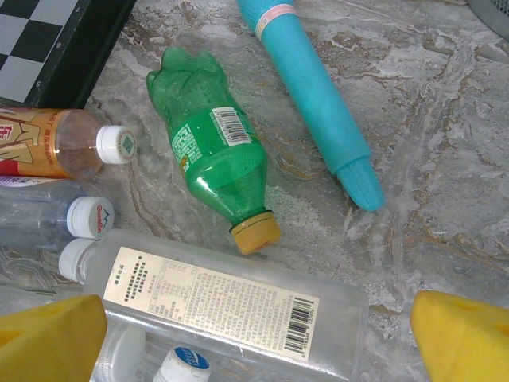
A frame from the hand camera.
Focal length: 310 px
Is the green Sprite bottle misaligned with the gripper's pointing axis by more than 4.3 centimetres? Return JSON.

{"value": false}

To be placed on the green Sprite bottle near x=219, y=154, does the yellow cap near x=257, y=232 have to go down or up in the frame? Return JSON.

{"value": "up"}

Someone wants to drag the green Sprite bottle near x=219, y=154 to the small plastic bottle near x=44, y=142. Do they drag it right or left in the picture? Return JSON.

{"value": "left"}

Considering only the image's vertical axis, to reach the small plastic bottle near x=44, y=142, which way does the yellow cap near x=257, y=232 need to move? Return JSON.

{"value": "up"}

From the camera's view, to reach the yellow cap near x=257, y=232, which way must the small plastic bottle near x=44, y=142 travel horizontally? Return JSON.

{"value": "right"}

